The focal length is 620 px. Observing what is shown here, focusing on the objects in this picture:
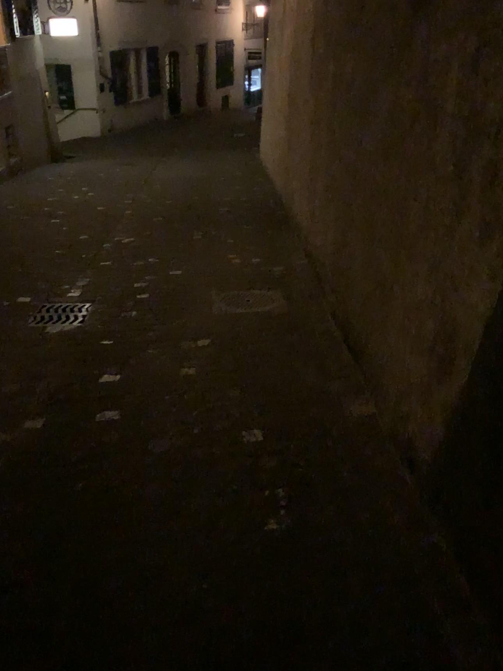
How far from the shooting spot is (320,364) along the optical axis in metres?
3.35

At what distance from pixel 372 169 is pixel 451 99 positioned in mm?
1065

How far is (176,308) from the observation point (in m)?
4.33

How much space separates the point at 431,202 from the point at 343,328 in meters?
1.65

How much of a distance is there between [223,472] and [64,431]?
80cm

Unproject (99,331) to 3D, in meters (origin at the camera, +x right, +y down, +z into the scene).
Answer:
(-0.96, -0.03, 3.93)

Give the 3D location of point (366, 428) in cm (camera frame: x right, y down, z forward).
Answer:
(49, 40, 266)

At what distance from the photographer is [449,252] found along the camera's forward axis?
1902 millimetres

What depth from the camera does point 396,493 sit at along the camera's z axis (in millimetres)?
2207

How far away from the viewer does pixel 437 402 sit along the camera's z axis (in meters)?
1.96

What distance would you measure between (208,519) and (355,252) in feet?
5.70

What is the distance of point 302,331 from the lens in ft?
12.6

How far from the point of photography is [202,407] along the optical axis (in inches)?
114

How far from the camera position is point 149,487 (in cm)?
231

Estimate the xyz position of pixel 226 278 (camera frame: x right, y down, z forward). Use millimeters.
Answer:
(-204, -455, 4959)

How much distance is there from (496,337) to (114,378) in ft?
7.02

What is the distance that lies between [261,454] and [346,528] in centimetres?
53

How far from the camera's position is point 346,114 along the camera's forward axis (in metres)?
3.62
